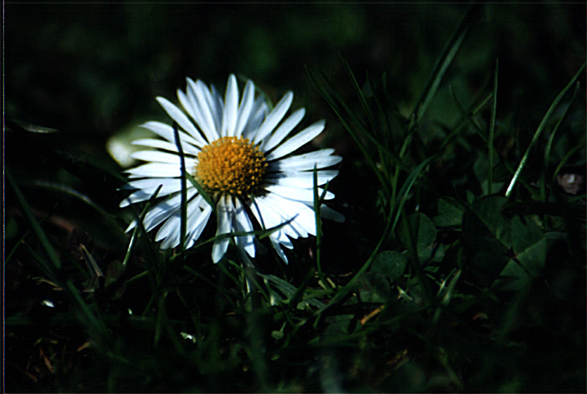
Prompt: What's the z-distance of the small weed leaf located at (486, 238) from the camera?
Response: 63 millimetres

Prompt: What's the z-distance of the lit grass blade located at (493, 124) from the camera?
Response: 69 millimetres

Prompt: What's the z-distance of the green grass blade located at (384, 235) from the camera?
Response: 64 millimetres

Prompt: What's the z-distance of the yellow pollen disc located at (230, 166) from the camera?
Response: 71 millimetres

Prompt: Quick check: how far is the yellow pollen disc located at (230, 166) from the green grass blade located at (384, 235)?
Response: 19 millimetres

